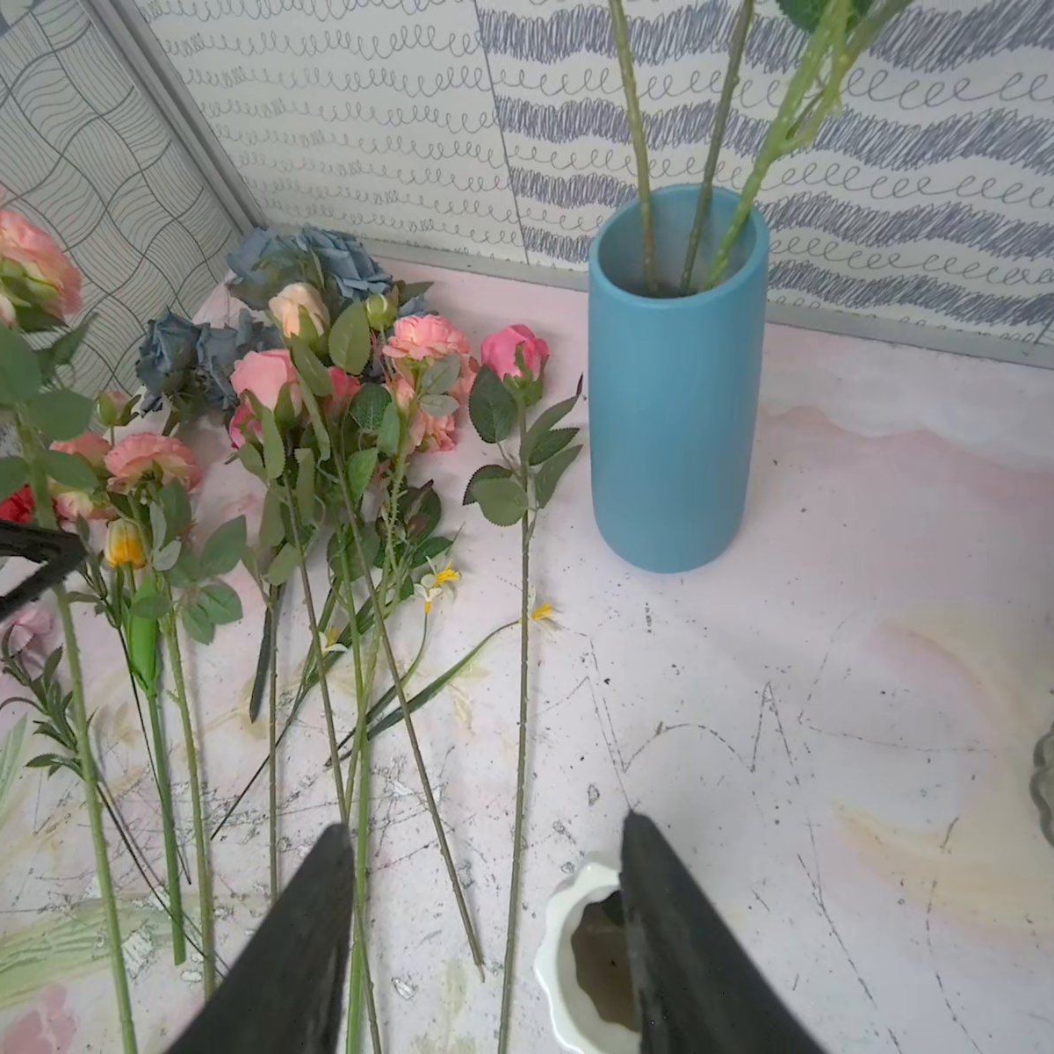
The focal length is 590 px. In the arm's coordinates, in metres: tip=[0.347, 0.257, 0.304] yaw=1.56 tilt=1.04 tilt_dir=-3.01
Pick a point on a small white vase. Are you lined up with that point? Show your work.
Small white vase: pixel (595, 872)
Where the gripper would land if lowered vertically: (562, 884)
Offset right in the picture ≈ 0.010 m
Offset up in the picture ≈ 0.003 m
Picture right, in the arm's axes = (cos(yaw), sin(yaw)) = (cos(1.56), sin(1.56)) = (0.011, 1.000)
Picture up, in the arm's axes = (-sin(yaw), cos(yaw)) = (-1.000, 0.011)
Move = offset right × picture right + offset up × picture up = 0.010 × (0.011, 1.000) + 0.003 × (-1.000, 0.011) = (-0.003, 0.010) m
Goal = tip + move = (0.347, 0.257) + (-0.003, 0.010) = (0.344, 0.267) m
Distance to move = √((-0.003)² + 0.010²) = 0.010 m
Lined up (within 0.02 m)? 0.010 < 0.02, so yes
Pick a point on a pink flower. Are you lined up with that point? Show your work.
Pink flower: pixel (513, 338)
Where the gripper would land if lowered vertically: (562, 884)
Offset right in the picture ≈ -0.030 m
Offset up in the picture ≈ 0.354 m
Picture right, in the arm's axes = (cos(yaw), sin(yaw)) = (cos(1.56), sin(1.56)) = (0.011, 1.000)
Picture up, in the arm's axes = (-sin(yaw), cos(yaw)) = (-1.000, 0.011)
Move = offset right × picture right + offset up × picture up = -0.030 × (0.011, 1.000) + 0.354 × (-1.000, 0.011) = (-0.354, -0.026) m
Goal = tip + move = (0.347, 0.257) + (-0.354, -0.026) = (-0.007, 0.231) m
Distance to move = √((-0.354)² + (-0.026)²) = 0.355 m
Lined up (within 0.02 m)? 0.355 ≥ 0.02, so no
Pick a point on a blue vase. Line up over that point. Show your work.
Blue vase: pixel (676, 349)
Where the gripper would land if lowered vertically: (562, 884)
Offset right in the picture ≈ 0.061 m
Offset up in the picture ≈ 0.177 m
Picture right, in the arm's axes = (cos(yaw), sin(yaw)) = (cos(1.56), sin(1.56)) = (0.011, 1.000)
Picture up, in the arm's axes = (-sin(yaw), cos(yaw)) = (-1.000, 0.011)
Move = offset right × picture right + offset up × picture up = 0.061 × (0.011, 1.000) + 0.177 × (-1.000, 0.011) = (-0.176, 0.063) m
Goal = tip + move = (0.347, 0.257) + (-0.176, 0.063) = (0.171, 0.320) m
Distance to move = √((-0.176)² + 0.063²) = 0.187 m
Lined up already (within 0.02 m)? 0.187 ≥ 0.02, so no
